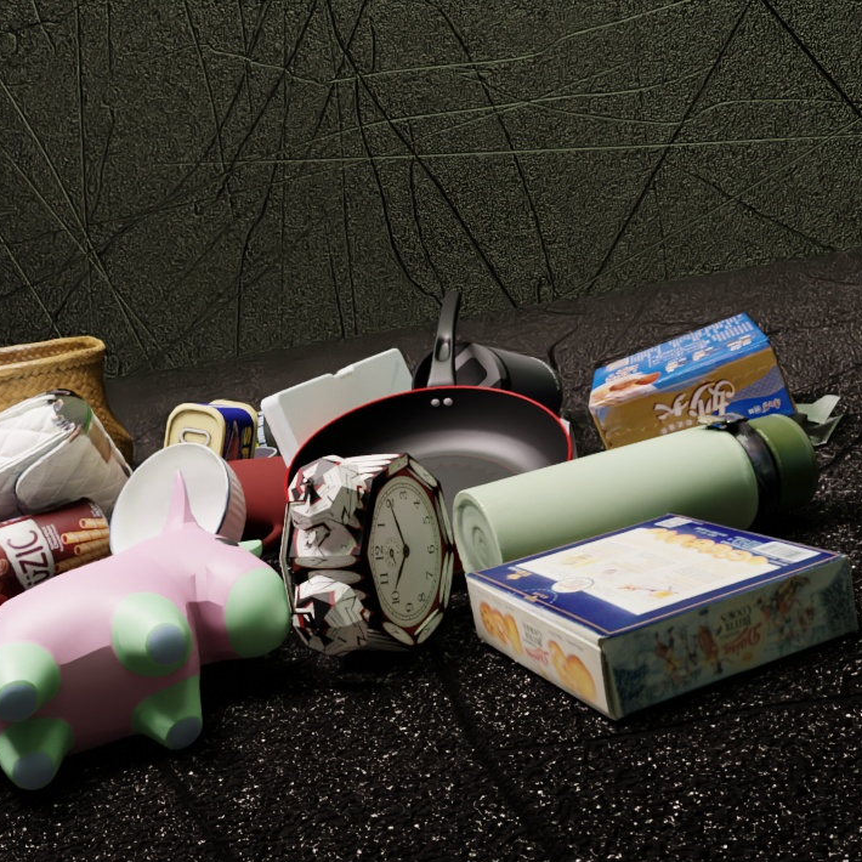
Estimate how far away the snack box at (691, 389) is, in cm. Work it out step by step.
Edges: (596, 429), (777, 362)
Actual size across the view ~ 17.5 cm
Size in pixels = sqrt((777 - 596)**2 + (429 - 362)**2) = 193 px
Focal length ~ 1110 px
Distance = focal length * actual size / size in pixels = 1110 * 17.5 / 193 = 100.6 cm
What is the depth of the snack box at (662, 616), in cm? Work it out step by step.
Edges: (508, 655), (845, 557)
Actual size across the view ~ 18.4 cm
Size in pixels = sqrt((845 - 508)**2 + (655 - 557)**2) = 351 px
Distance = focal length * actual size / size in pixels = 1110 * 18.4 / 351 = 58.2 cm
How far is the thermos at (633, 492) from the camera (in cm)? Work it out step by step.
Edges: (453, 520), (817, 462)
Actual size across the view ~ 23.5 cm
Size in pixels = sqrt((817 - 453)**2 + (520 - 462)**2) = 369 px
Distance = focal length * actual size / size in pixels = 1110 * 23.5 / 369 = 70.7 cm
